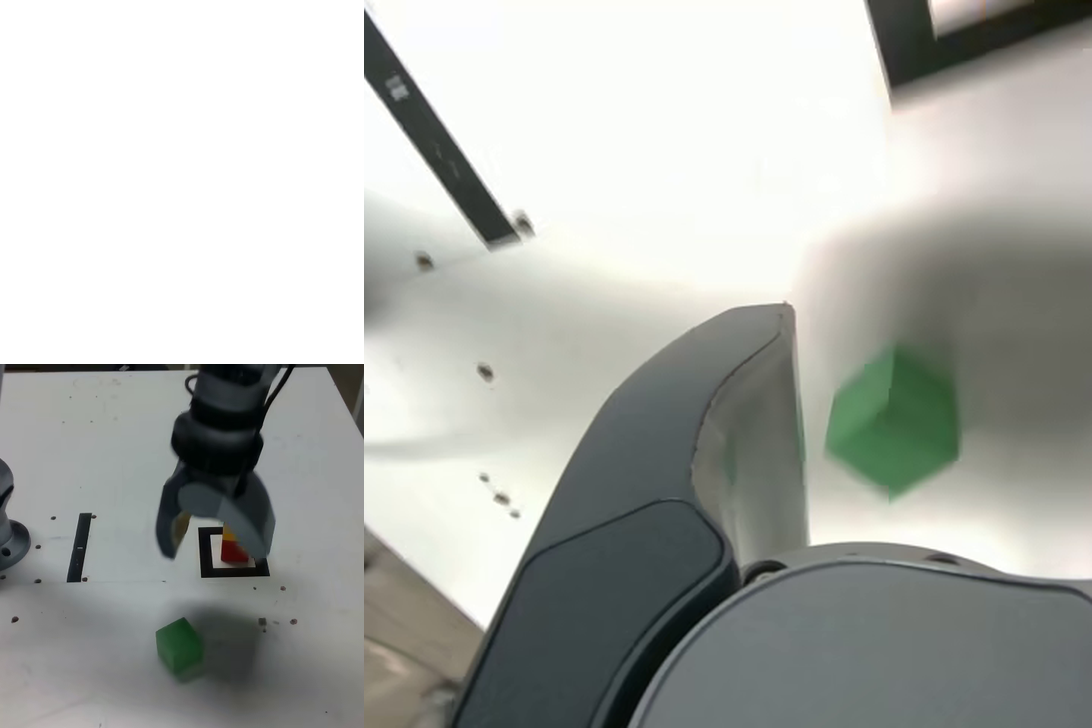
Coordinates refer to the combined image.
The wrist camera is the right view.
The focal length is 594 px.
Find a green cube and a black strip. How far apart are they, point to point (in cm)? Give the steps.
Green cube: at (894, 424), depth ≈ 23.5 cm
Black strip: at (429, 128), depth ≈ 23.7 cm
Difference in the image plane ≈ 22.1 cm
Depth difference = 23.7 − 23.5 = 0.2 cm
Straight-line distance = √(difference in the image plane² + depth difference²) = √(22.1² + 0.2²) = 22.1 cm
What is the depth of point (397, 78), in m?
0.226
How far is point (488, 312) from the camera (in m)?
0.293
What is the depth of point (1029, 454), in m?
0.279
